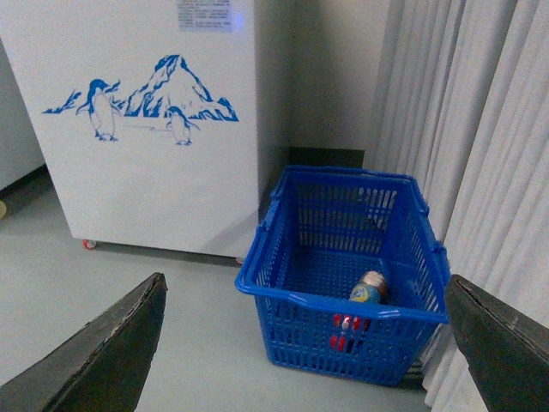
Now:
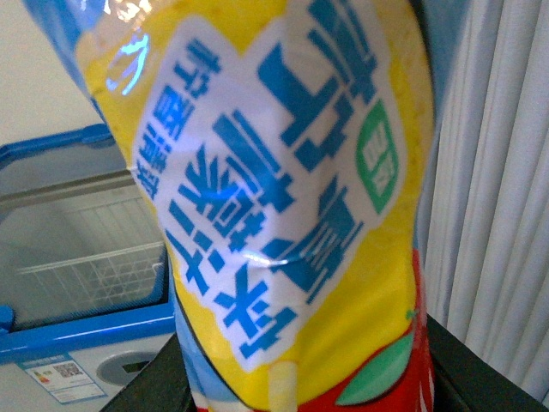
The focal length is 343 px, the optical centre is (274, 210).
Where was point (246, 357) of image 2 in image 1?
out of view
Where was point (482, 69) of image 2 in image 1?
out of view
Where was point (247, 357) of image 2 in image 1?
out of view
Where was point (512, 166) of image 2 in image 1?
out of view
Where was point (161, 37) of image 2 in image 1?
out of view
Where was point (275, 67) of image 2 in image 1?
out of view
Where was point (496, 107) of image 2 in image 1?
out of view
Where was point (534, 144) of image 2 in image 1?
out of view
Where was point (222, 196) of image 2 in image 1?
out of view
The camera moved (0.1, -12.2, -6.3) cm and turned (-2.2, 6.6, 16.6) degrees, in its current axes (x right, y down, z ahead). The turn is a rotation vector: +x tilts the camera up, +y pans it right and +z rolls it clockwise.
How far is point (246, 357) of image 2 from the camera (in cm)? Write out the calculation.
Same point in image 1: out of view, so can't triangulate
Estimated depth: about 5.8 cm
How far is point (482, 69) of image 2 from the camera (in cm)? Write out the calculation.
Same point in image 1: out of view, so can't triangulate
Estimated depth: about 35.6 cm
